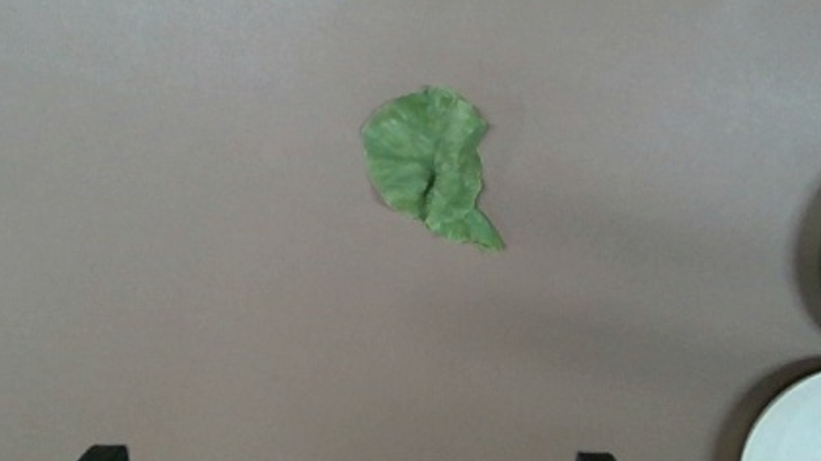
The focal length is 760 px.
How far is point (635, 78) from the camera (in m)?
0.619
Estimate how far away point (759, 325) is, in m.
0.653
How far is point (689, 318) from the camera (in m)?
0.651
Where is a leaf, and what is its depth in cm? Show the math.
Pixel: (423, 137)
Endpoints: (420, 93), (438, 234)
Span in pixels = sqrt((438 - 420)^2 + (234 - 93)^2) = 142 px
Physical span ≈ 11.7 cm
Distance from the camera = focal length * physical span / span in pixels = 760 * 11.7 / 142 = 62.6 cm
